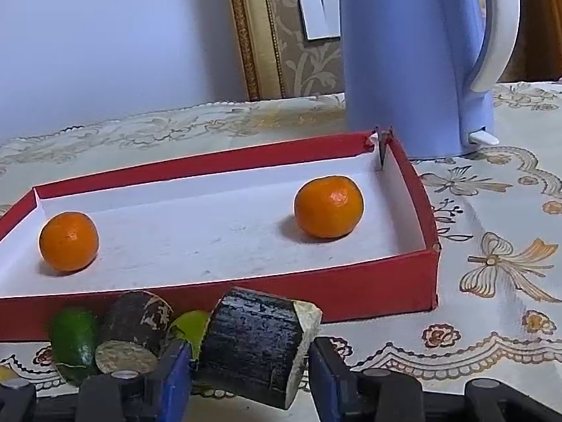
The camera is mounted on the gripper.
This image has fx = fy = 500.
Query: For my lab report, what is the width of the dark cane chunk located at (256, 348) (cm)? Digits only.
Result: 2.8
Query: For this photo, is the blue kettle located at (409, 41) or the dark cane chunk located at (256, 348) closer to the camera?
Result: dark cane chunk
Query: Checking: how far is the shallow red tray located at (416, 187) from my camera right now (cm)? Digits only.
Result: 29.7
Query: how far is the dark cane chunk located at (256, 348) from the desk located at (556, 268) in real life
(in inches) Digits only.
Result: 8.3
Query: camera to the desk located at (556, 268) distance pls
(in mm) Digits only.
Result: 247
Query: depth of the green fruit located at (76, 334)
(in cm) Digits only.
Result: 23.5
